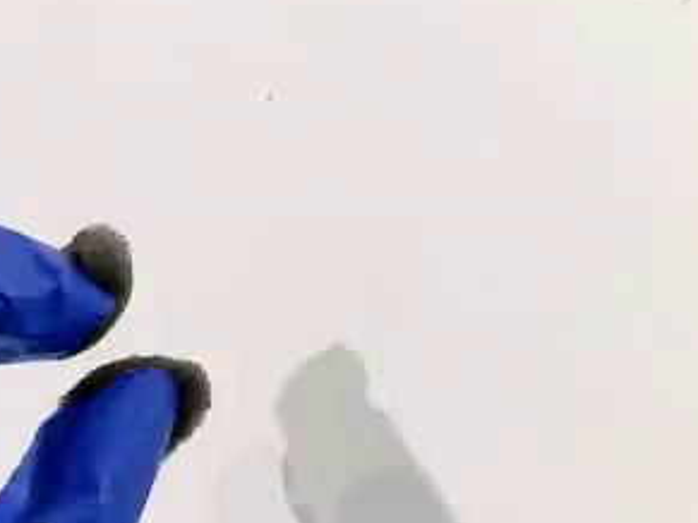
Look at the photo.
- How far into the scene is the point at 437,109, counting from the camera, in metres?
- 0.145 metres
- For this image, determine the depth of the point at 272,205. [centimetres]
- 17.3 centimetres
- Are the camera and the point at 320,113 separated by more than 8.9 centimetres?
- yes
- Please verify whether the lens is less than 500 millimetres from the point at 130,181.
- yes
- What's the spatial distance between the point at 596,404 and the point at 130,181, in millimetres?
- 121 millimetres
